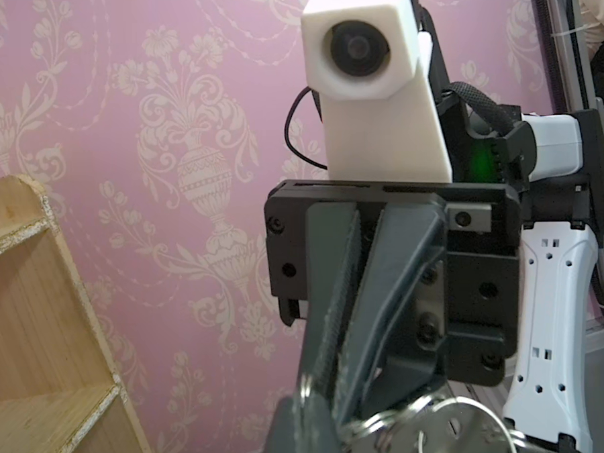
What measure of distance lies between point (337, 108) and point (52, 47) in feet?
1.988

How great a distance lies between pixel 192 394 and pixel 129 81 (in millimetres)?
472

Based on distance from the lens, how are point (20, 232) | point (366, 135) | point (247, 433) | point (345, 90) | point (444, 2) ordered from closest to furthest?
point (345, 90) < point (366, 135) < point (20, 232) < point (444, 2) < point (247, 433)

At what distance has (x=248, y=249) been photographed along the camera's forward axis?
70.4cm

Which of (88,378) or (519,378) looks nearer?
(519,378)

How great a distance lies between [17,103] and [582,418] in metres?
0.759

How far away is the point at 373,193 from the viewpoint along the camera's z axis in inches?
6.91

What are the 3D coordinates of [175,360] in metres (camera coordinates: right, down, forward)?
(-0.202, 0.194, 0.757)

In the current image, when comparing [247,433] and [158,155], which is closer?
[158,155]

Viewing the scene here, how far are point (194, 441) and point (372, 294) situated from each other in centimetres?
75.4

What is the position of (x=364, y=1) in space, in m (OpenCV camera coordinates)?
(0.019, -0.064, 0.130)

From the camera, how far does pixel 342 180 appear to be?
0.195 meters

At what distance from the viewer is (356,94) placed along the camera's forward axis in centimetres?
14.8

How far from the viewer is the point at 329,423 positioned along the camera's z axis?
0.088m

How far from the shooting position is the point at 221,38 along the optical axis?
61.1 cm

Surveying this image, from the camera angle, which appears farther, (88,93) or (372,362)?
(88,93)

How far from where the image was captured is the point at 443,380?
0.560 ft

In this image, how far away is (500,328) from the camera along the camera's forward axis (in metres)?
0.175

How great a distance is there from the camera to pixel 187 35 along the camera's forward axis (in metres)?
0.610

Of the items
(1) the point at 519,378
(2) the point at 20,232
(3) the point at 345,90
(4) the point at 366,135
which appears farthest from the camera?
(2) the point at 20,232

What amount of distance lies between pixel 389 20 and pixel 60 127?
0.646 meters

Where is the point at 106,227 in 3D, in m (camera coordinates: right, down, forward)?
(-0.296, -0.002, 0.693)

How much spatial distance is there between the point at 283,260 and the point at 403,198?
57 mm
